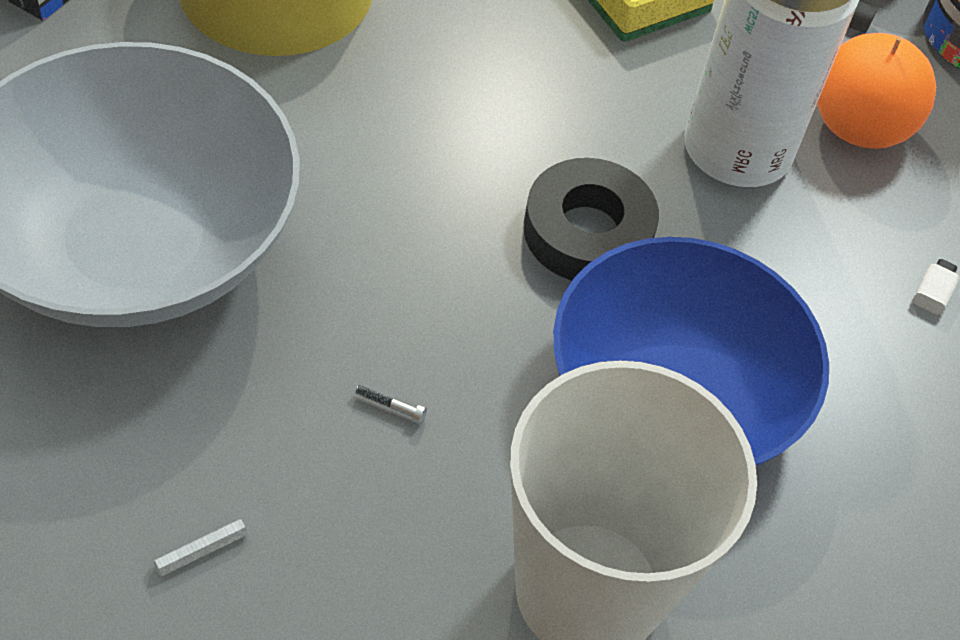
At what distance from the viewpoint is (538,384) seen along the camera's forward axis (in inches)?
26.19

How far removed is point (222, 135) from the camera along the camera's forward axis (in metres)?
0.707

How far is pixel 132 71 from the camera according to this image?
0.703 meters

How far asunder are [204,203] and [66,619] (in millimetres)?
224

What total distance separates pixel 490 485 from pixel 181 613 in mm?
147

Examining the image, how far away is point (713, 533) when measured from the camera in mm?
542

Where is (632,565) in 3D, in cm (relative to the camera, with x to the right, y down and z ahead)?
(6.7, 10.8, 61.2)

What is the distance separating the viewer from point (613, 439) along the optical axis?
1.878ft

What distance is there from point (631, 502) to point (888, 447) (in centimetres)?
14.4

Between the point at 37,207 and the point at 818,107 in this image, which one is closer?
the point at 37,207

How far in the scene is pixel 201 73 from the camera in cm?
70.0

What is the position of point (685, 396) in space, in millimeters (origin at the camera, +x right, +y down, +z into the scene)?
(80, 30, 540)

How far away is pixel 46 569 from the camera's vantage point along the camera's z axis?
59.2 cm

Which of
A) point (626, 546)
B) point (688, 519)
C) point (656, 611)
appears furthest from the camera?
point (626, 546)

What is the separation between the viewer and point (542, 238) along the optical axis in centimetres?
69.2

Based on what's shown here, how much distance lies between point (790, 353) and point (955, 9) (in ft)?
0.840

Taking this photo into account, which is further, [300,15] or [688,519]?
[300,15]
